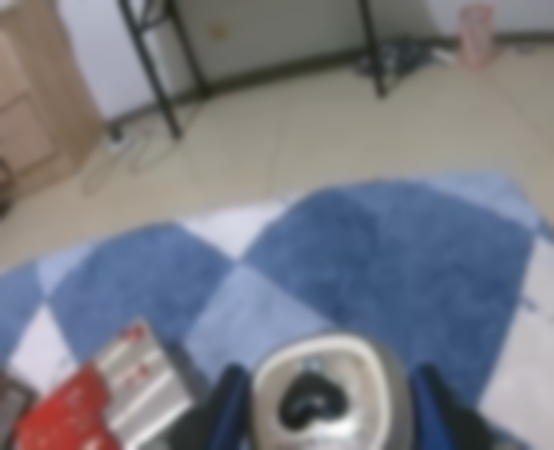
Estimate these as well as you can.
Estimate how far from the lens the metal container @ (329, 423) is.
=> 9 cm
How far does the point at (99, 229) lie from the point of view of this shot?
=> 136 cm
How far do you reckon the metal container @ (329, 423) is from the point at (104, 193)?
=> 163 cm
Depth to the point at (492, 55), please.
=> 154 cm
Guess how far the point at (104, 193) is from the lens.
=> 156 cm
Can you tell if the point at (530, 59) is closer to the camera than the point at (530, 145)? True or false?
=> false
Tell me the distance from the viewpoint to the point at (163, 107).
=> 164 cm
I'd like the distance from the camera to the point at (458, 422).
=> 8 cm
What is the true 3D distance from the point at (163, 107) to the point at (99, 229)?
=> 58 cm
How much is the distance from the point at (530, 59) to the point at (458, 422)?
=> 193 cm
